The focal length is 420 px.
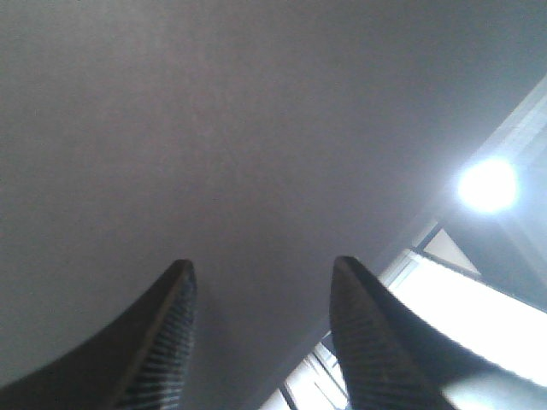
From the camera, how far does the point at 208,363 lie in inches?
5.89

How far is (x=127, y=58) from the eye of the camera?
0.434 ft

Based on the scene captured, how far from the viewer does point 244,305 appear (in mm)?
149

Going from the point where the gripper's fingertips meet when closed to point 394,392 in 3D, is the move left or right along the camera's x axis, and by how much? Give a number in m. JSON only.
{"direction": "right", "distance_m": 0.022}

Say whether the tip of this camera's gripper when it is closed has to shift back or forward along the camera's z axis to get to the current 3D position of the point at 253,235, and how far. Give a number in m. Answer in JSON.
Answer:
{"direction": "forward", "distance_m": 0.027}

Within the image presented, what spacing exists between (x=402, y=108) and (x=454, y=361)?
4.31 inches

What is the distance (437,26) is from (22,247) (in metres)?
0.16

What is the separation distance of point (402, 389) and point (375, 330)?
0.61 inches

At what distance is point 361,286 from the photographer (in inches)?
3.86

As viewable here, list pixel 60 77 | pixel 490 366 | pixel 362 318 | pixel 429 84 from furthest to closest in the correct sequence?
pixel 429 84, pixel 60 77, pixel 362 318, pixel 490 366

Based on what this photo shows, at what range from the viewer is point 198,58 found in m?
0.14

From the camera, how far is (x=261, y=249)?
149 mm

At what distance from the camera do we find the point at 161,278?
0.10 meters

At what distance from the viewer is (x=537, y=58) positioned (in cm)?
16.7

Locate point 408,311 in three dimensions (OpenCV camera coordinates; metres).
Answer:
(0.030, 0.026, 0.089)

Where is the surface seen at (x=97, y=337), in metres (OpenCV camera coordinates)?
(-0.030, 0.027, 0.077)

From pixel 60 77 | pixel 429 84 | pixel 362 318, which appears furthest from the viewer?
pixel 429 84

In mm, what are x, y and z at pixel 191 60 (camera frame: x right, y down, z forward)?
(-24, -41, 137)

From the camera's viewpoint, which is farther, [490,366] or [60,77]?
[60,77]

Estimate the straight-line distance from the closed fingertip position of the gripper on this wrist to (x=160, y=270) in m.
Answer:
0.04

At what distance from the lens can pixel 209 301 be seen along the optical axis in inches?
5.73

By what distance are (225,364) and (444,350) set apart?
3.78 inches

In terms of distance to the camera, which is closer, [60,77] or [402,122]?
[60,77]

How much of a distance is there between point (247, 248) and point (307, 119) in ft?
0.17

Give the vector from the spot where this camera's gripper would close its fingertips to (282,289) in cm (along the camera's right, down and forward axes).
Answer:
(0.6, 0.7, 3.2)

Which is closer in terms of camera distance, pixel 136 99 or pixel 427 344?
pixel 427 344

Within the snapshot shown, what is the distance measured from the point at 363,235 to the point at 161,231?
0.08 m
